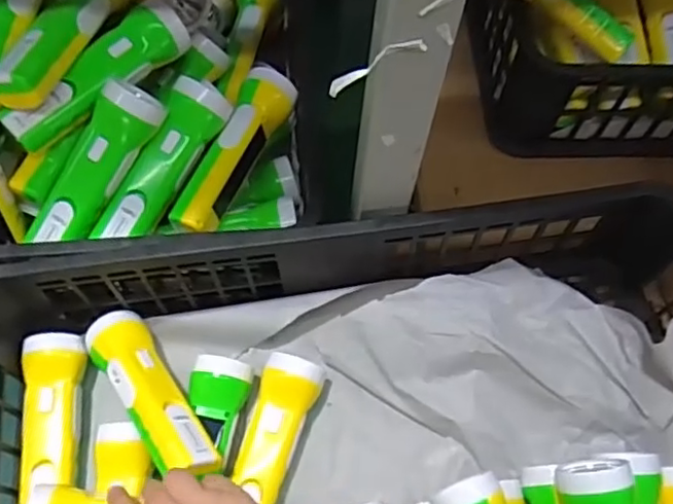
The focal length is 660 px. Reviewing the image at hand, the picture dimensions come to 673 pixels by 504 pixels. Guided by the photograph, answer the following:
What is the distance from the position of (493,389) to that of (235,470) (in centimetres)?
23.3

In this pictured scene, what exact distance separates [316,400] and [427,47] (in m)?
0.336

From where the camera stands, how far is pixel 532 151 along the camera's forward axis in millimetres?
742

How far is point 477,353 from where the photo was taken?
1.915ft

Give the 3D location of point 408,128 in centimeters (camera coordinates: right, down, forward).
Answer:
(4.9, -8.5, 45.4)

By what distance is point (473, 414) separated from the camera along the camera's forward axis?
1.898 ft

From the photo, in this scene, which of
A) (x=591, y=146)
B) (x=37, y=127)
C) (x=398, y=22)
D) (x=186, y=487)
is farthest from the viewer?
(x=591, y=146)

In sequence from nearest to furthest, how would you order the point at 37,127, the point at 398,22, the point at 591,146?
1. the point at 398,22
2. the point at 37,127
3. the point at 591,146

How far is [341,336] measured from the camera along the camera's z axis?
0.605 metres

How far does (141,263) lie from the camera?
1.759ft

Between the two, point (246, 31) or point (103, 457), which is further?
point (246, 31)

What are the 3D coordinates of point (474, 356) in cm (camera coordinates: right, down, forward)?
(12.2, 9.2, 58.5)

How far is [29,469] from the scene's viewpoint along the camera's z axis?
55.0 centimetres

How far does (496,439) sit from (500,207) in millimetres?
200

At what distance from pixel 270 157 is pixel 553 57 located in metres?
0.306

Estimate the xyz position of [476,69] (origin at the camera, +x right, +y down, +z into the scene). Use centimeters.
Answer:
(17.3, -22.5, 82.0)

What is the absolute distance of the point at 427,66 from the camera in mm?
399

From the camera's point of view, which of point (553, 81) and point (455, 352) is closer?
point (455, 352)

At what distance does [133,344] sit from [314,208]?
0.199m

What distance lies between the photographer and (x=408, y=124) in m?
0.450

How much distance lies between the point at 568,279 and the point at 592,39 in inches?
9.20

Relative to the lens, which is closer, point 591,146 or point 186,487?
point 186,487

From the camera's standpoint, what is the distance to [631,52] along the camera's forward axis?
658 millimetres
